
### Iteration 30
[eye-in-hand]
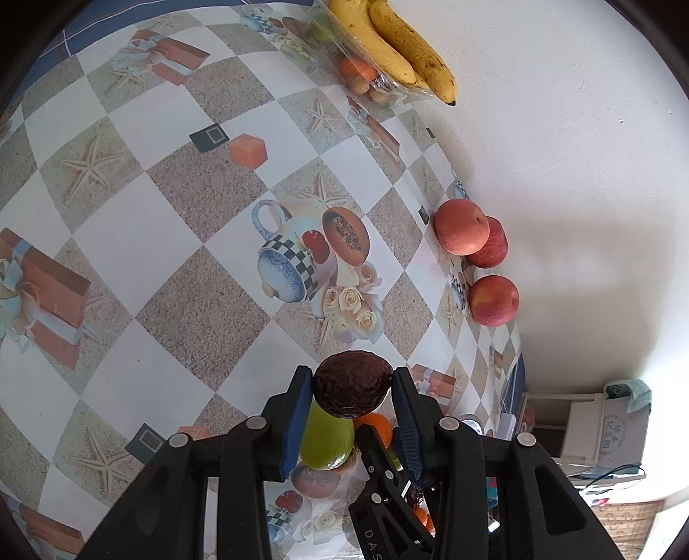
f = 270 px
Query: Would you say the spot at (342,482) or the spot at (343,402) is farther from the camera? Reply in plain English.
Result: The spot at (342,482) is the more distant one.

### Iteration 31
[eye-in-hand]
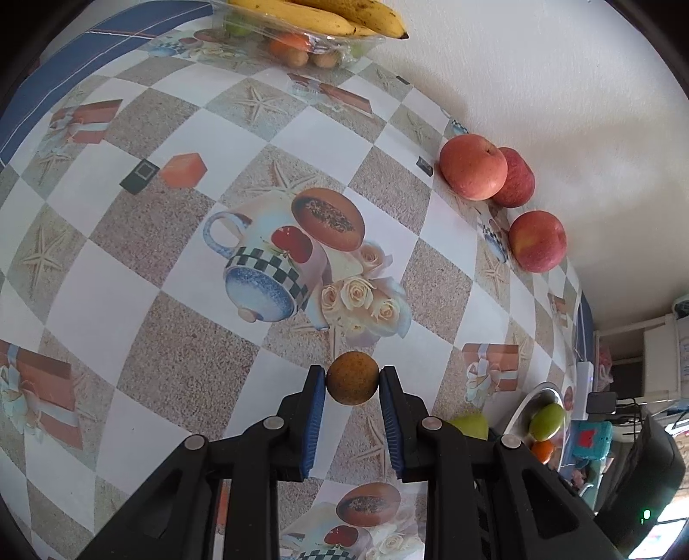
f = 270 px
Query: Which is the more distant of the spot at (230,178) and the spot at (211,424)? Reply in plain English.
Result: The spot at (230,178), I'd say.
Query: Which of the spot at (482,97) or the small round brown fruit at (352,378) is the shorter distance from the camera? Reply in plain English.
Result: The nearer one is the small round brown fruit at (352,378).
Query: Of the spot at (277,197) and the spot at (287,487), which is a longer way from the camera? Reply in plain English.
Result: The spot at (277,197), by depth.
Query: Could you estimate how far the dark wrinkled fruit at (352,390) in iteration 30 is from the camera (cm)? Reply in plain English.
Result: It's about 11.0 centimetres away.
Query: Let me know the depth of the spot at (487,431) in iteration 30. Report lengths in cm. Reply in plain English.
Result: That's 39.0 centimetres.
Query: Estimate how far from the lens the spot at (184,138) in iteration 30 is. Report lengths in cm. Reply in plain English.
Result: Looks like 12.7 centimetres.
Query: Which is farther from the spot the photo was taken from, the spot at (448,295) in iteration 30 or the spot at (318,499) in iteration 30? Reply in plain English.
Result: Farther: the spot at (448,295) in iteration 30
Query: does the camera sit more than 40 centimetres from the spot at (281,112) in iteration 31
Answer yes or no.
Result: no
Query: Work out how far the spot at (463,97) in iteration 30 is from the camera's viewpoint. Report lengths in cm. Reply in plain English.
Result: 27.6 centimetres.
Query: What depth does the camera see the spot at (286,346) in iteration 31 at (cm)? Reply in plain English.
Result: Looks like 14.5 centimetres.
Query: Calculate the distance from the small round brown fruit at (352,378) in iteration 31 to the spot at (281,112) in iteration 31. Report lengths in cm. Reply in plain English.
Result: It comes to 20.0 centimetres.
